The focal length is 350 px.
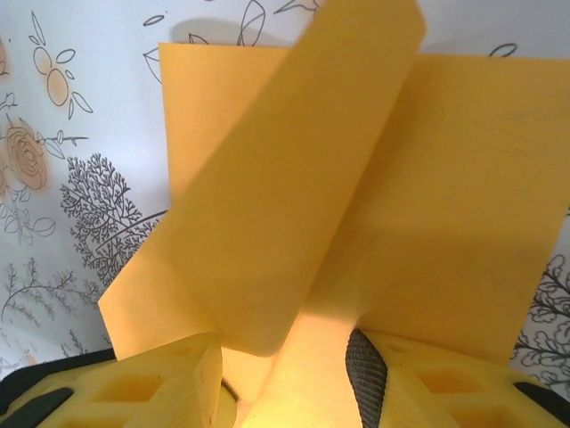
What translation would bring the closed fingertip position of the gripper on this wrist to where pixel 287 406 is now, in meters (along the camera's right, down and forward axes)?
(-0.001, 0.025, 0.016)

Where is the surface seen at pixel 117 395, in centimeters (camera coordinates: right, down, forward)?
(-3.3, 3.5, 6.6)

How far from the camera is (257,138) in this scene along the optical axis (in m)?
0.079

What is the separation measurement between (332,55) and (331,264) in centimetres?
4.6

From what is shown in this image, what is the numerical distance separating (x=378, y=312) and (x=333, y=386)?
0.031 metres

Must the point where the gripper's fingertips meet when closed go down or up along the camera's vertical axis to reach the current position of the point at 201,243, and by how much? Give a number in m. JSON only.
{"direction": "up", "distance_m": 0.028}

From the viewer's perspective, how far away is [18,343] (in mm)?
215

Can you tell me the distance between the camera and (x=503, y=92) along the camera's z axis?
6.0cm

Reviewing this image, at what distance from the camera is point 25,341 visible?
0.208m

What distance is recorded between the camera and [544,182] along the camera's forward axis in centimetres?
6.1

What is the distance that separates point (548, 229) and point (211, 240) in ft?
0.238

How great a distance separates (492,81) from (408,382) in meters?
0.056

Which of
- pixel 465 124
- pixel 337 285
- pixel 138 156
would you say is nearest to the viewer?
pixel 465 124

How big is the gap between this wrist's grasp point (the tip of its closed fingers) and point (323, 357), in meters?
0.010

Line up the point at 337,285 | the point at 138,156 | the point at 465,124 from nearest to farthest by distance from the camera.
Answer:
the point at 465,124 < the point at 337,285 < the point at 138,156

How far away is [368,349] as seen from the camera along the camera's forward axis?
8.1 cm

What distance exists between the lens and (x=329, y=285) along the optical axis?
8.7cm

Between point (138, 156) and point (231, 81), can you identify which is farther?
point (138, 156)

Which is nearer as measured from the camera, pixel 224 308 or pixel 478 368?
pixel 478 368

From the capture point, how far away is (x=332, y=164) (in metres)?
0.073

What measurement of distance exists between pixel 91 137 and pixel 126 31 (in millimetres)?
40

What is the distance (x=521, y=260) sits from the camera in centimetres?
6.7

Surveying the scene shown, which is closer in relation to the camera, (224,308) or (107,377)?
(107,377)

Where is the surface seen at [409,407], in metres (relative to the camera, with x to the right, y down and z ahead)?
(0.021, 0.034, 0.060)

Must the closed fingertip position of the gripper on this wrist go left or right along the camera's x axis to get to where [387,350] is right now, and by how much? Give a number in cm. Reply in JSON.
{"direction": "right", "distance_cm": 2.1}

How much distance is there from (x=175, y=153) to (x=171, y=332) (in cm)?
5.6

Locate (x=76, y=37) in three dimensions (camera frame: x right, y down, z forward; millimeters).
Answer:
(-66, -55, 106)
